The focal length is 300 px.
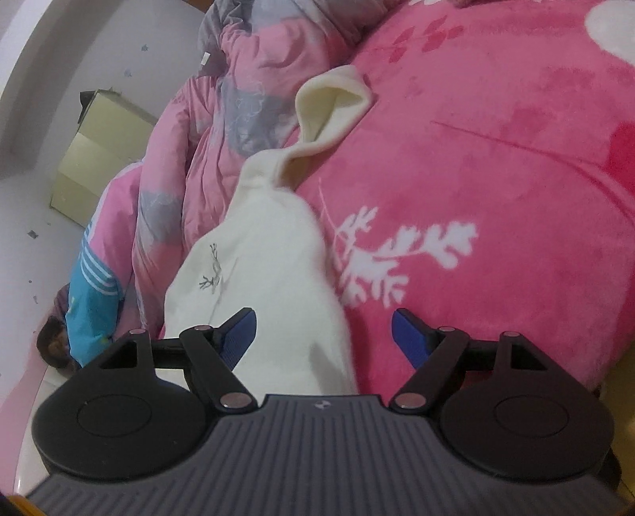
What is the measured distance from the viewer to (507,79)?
163 mm

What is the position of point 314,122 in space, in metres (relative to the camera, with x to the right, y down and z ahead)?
(-0.010, -0.164, 0.357)

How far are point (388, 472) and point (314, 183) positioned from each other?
300 millimetres

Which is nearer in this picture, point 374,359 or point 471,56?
point 374,359

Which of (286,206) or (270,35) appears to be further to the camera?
(270,35)

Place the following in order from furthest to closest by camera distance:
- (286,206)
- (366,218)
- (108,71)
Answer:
(108,71) → (286,206) → (366,218)

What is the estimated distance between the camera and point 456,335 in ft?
0.29

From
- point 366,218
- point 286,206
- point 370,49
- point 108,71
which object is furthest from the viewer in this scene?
point 108,71

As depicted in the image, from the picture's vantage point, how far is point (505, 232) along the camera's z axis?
11.9 centimetres

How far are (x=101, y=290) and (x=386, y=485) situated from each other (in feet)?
2.66

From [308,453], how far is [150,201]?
77.0cm

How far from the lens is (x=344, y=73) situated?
1.098 ft

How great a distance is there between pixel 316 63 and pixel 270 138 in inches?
6.74

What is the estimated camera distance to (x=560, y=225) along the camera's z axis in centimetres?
9.6

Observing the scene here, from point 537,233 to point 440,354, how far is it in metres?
0.08

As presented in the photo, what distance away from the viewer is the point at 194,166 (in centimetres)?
66.2

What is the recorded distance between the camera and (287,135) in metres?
0.53

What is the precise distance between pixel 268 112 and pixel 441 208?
44.9 centimetres

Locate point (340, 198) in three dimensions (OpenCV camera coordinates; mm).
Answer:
(16, -44, 255)

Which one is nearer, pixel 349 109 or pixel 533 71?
pixel 533 71

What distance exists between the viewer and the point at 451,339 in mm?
85

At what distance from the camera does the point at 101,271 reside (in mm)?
598

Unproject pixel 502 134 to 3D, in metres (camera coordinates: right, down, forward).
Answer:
(0.112, -0.071, 0.147)
